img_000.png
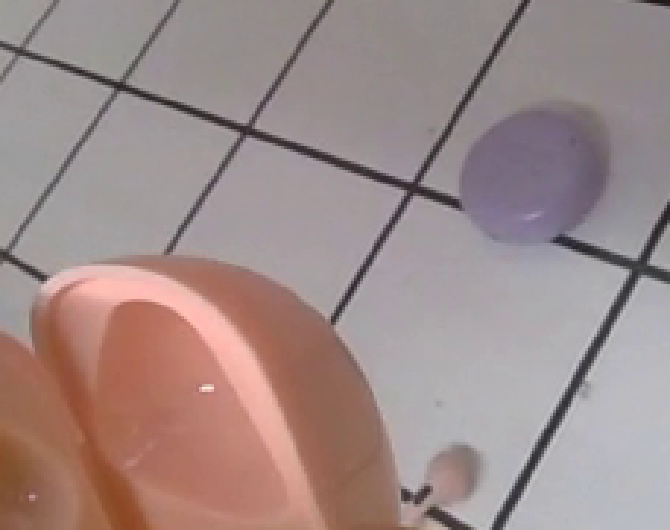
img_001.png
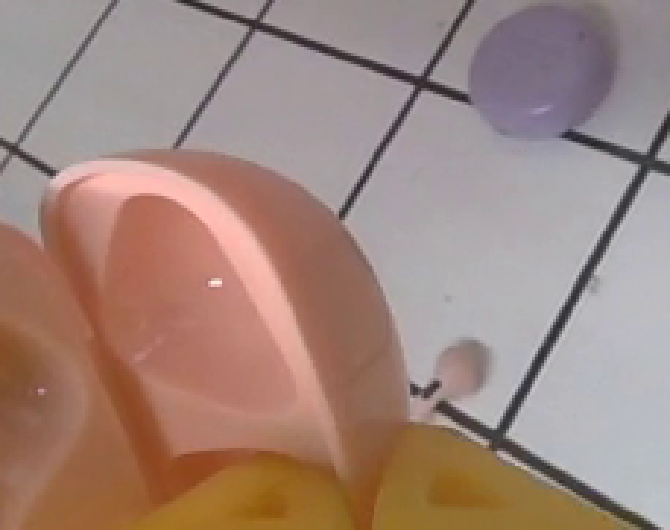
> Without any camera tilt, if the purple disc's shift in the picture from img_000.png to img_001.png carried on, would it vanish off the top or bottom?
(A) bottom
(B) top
(B) top
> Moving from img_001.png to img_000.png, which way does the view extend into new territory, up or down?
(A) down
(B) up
(B) up
